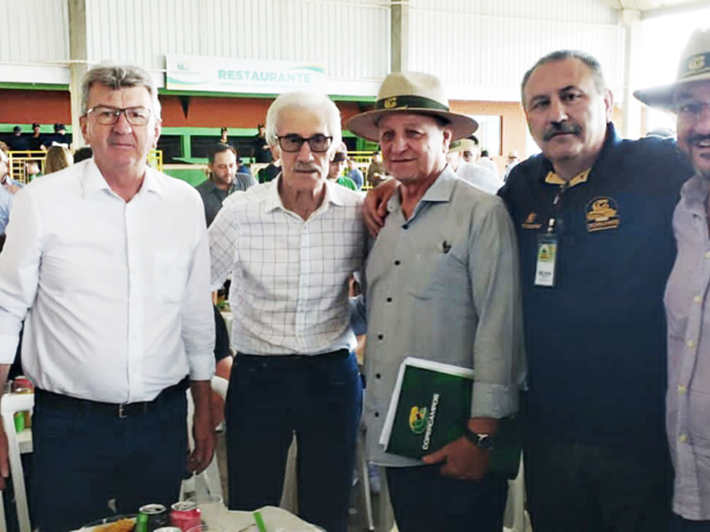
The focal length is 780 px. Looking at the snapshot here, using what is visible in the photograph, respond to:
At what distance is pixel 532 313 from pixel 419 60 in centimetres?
1549

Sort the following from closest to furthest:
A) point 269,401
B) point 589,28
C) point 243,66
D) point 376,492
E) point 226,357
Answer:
1. point 269,401
2. point 226,357
3. point 376,492
4. point 243,66
5. point 589,28

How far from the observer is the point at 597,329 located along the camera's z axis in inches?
86.0

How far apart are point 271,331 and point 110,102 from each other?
0.92m

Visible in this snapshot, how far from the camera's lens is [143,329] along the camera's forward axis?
7.84 ft

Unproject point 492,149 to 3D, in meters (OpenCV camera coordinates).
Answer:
(3.54, -3.01, 20.31)

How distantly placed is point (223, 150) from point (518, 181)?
5.60m

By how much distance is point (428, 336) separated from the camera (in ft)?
7.79

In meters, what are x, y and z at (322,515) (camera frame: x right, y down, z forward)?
(-0.11, 0.86, 2.70)

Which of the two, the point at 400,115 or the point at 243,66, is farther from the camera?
the point at 243,66

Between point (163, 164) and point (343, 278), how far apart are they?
46.2ft

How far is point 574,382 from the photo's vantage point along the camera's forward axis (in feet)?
7.31

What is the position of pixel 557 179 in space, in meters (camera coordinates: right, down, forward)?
(0.61, -0.26, 2.40)

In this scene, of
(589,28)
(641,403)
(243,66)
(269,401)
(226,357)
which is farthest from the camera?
(589,28)

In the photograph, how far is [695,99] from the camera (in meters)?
2.01

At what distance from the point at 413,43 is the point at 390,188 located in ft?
49.6

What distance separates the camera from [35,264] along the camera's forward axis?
7.61ft

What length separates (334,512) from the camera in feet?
8.89

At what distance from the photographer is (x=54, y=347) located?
233 centimetres

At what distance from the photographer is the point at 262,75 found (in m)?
15.7

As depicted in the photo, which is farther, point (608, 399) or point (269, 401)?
point (269, 401)

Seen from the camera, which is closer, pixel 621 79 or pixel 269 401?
pixel 269 401

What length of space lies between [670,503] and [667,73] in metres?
18.8
